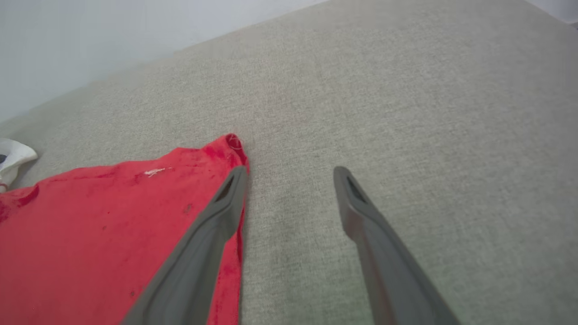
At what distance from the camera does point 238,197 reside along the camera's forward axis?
9.0 centimetres

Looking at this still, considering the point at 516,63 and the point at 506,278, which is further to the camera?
the point at 516,63

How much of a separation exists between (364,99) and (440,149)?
6.6cm

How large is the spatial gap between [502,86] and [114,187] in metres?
0.32

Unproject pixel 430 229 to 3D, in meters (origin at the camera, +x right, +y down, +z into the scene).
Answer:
(0.079, 0.038, 0.120)

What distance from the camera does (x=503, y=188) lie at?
0.12 metres

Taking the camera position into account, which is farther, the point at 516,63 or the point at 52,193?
the point at 52,193

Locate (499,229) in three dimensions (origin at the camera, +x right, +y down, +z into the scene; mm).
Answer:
(113, 37, 112)

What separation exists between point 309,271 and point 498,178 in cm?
12.3

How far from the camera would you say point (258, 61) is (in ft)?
0.78

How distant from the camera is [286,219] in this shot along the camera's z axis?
0.14 meters

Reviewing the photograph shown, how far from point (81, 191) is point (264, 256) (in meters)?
0.18

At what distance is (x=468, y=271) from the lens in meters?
0.11

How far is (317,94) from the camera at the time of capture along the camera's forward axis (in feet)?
0.62

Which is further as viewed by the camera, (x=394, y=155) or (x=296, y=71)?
(x=296, y=71)

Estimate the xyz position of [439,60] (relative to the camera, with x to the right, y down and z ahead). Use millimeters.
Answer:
(128, -85, 182)

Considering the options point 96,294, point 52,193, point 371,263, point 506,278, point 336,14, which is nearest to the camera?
point 371,263

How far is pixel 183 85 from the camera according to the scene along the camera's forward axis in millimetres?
248

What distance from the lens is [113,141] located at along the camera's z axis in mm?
222

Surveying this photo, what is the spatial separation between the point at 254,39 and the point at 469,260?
294 mm

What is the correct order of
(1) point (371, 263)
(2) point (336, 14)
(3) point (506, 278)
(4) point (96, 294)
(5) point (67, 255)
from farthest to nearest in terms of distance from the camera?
(2) point (336, 14) > (5) point (67, 255) > (4) point (96, 294) > (3) point (506, 278) > (1) point (371, 263)

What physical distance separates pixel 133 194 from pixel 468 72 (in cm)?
28.3

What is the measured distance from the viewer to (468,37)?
0.19 m
